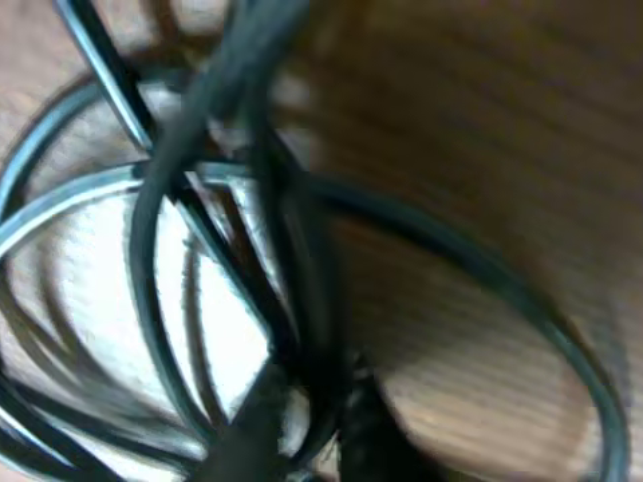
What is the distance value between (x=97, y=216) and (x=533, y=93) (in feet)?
0.26

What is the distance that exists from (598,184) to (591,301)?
0.02 m

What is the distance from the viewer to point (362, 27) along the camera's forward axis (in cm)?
6.4

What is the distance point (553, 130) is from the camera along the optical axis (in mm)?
69

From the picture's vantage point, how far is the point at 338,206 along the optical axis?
7.8cm

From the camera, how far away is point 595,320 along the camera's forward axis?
0.08 metres

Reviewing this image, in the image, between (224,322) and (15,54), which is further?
(224,322)

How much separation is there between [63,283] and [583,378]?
0.11 metres

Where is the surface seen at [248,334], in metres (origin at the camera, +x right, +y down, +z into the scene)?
(-0.016, 0.020, 0.093)

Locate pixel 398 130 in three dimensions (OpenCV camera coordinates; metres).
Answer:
(0.012, -0.018, 0.071)

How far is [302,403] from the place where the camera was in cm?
9.7

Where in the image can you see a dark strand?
(215, 79)

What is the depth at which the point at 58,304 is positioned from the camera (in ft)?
0.31

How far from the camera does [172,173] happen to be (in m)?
0.07

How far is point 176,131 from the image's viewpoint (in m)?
0.07

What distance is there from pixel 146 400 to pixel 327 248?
0.210 ft

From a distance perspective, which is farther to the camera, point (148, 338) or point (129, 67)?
point (148, 338)
